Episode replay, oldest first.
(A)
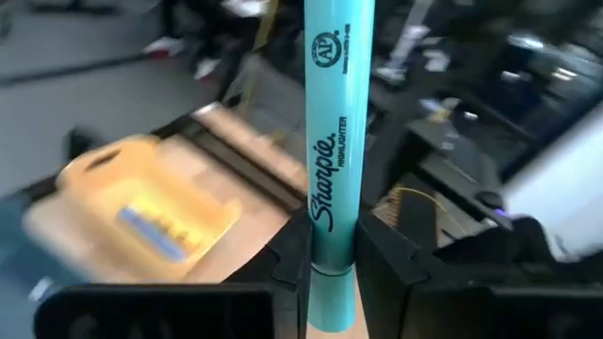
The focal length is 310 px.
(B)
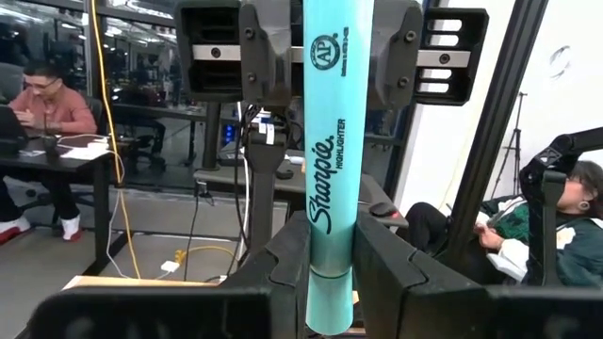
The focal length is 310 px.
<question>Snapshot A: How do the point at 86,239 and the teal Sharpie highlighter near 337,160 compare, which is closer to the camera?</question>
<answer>I'd say the teal Sharpie highlighter near 337,160.</answer>
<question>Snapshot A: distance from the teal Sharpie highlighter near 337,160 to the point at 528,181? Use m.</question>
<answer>That's roughly 3.48 m.</answer>
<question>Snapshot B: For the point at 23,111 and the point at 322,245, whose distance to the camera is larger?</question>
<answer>That would be the point at 23,111.</answer>
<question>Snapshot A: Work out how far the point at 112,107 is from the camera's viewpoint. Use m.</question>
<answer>Roughly 1.76 m.</answer>
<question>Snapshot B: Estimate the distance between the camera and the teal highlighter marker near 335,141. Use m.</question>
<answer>Looks like 0.08 m.</answer>
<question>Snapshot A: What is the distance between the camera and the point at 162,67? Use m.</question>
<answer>Its depth is about 2.32 m.</answer>
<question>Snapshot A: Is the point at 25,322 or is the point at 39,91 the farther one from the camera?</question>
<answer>Probably the point at 39,91.</answer>
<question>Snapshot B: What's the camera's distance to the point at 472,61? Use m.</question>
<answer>It's about 0.19 m away.</answer>
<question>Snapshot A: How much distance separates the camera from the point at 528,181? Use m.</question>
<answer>Looks like 2.86 m.</answer>
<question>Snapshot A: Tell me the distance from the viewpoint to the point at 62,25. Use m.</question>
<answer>It's about 2.11 m away.</answer>
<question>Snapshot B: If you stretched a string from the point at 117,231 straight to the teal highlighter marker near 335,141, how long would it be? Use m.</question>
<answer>approx 2.59 m</answer>
